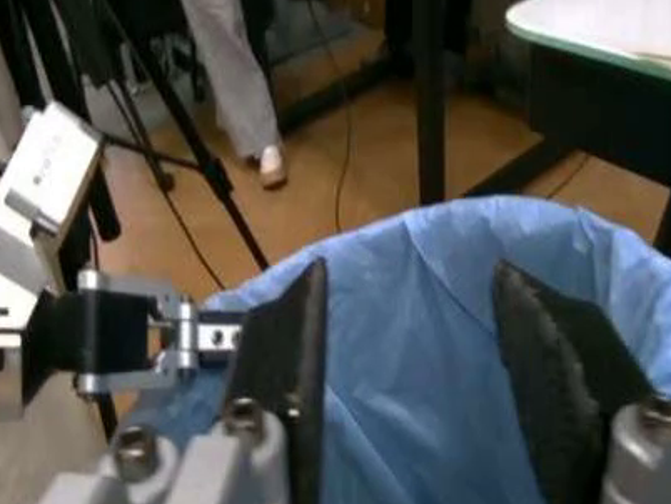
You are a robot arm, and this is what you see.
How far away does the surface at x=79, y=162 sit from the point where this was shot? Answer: The camera is 253 mm from the surface at x=79, y=162.
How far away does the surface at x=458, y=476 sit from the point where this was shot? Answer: The camera is 308 mm from the surface at x=458, y=476.
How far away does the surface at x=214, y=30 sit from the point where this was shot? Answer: The camera is 1885 mm from the surface at x=214, y=30.
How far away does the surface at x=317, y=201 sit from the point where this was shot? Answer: The camera is 1855 mm from the surface at x=317, y=201.
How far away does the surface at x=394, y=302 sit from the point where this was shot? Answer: The camera is 284 mm from the surface at x=394, y=302.
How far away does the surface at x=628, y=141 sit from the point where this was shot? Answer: The camera is 261 mm from the surface at x=628, y=141.
